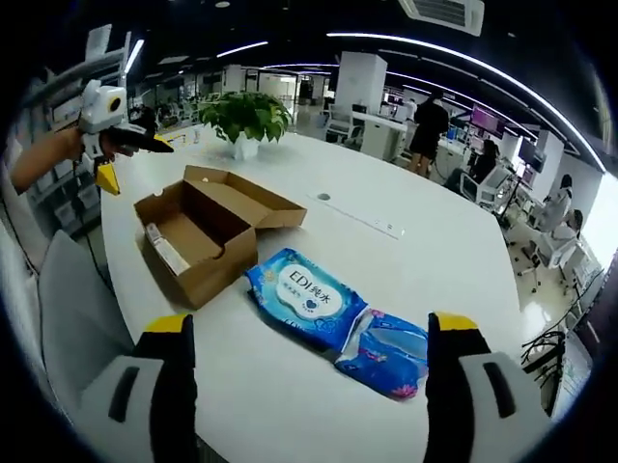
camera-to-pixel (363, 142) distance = 299.9 cm
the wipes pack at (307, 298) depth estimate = 29.3 cm
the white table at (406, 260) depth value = 42.3 cm
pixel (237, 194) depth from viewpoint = 51.6 cm
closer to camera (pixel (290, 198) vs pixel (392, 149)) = pixel (290, 198)
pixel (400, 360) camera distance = 19.9 cm
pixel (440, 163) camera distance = 235.8 cm
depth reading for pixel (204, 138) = 111.5 cm
